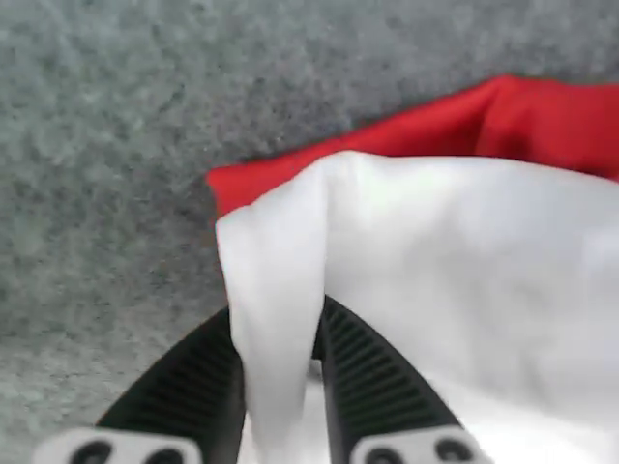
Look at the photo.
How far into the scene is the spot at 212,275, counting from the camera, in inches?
Somewhere near 6.7 inches.

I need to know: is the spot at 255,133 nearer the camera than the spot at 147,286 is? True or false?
True.

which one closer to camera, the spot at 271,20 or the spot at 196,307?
Looks like the spot at 271,20.

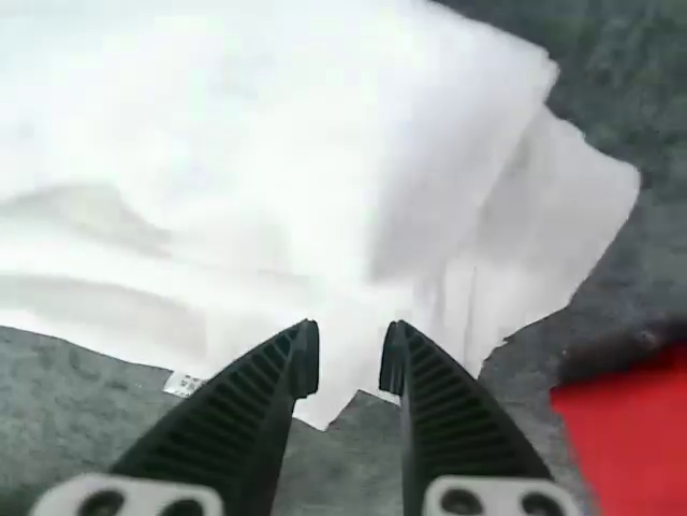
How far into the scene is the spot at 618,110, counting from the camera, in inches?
Somewhere near 5.7 inches.

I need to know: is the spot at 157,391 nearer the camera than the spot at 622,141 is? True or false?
False.

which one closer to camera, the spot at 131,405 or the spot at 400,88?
Looks like the spot at 400,88.

